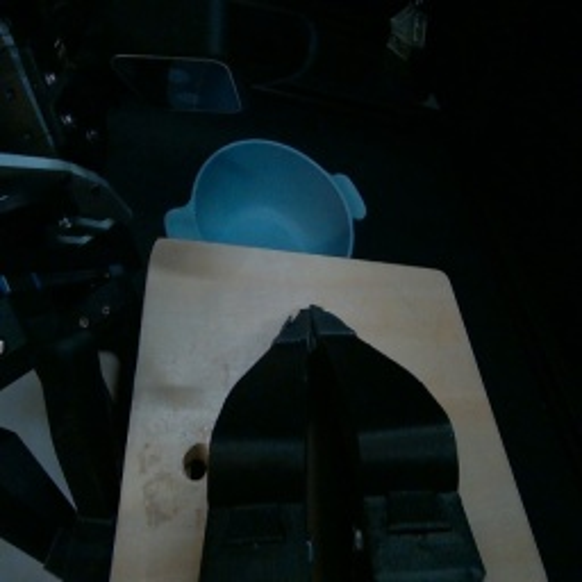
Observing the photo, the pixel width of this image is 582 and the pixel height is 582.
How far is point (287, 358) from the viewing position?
0.10 m

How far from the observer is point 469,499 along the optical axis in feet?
0.45

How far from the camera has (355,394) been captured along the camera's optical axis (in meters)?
0.09

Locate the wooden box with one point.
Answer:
[205,342]

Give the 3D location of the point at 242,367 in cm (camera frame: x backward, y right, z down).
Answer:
(-14.1, -1.9, 2.3)

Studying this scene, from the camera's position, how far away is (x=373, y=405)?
0.08 metres

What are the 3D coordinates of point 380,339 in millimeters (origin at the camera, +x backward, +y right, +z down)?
(-161, 41, 16)

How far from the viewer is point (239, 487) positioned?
0.235 feet

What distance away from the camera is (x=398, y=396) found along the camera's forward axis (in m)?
0.08

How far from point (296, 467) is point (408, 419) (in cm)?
2.5

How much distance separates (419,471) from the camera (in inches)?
2.81

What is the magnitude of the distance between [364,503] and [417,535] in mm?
11

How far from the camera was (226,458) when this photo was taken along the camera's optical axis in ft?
0.24

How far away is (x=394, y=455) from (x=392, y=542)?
1.2 cm
